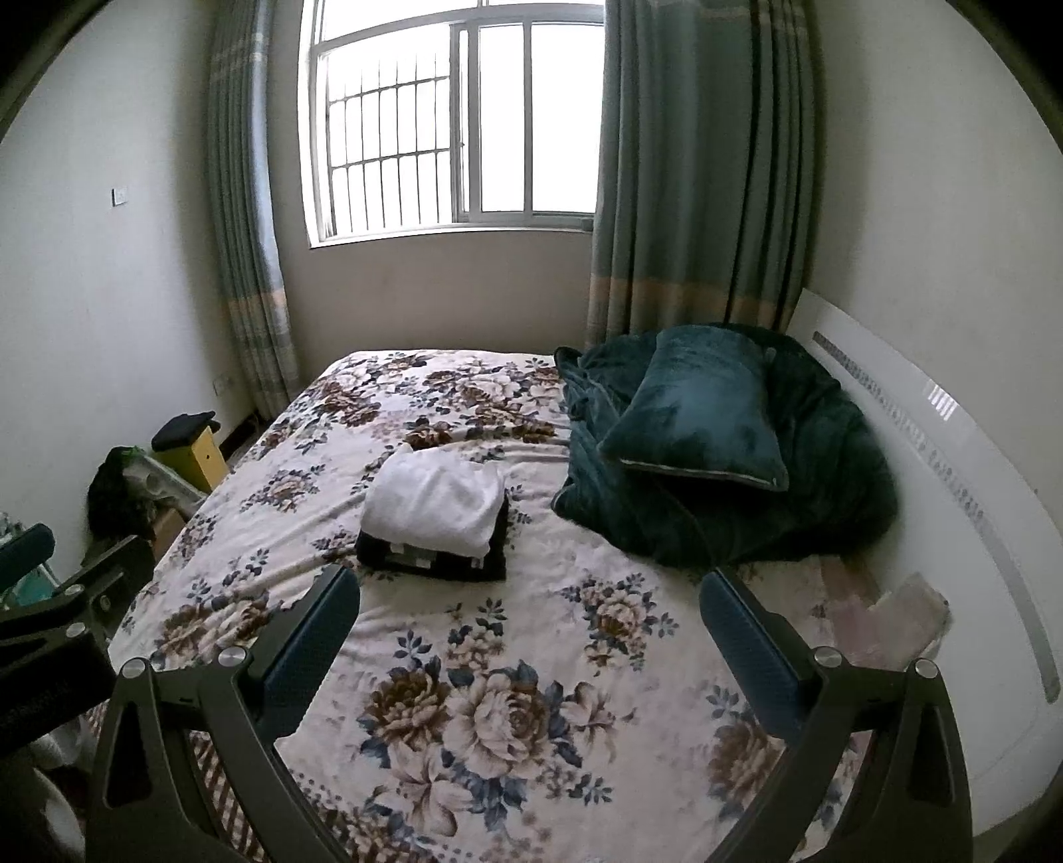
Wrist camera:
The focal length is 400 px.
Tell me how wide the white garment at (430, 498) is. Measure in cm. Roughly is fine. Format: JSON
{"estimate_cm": 27}
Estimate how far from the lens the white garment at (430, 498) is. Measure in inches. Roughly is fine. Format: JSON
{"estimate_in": 31}
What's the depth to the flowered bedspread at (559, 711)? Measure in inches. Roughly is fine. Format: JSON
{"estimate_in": 23}
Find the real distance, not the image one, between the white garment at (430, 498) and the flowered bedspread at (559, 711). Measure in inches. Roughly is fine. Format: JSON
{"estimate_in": 19}
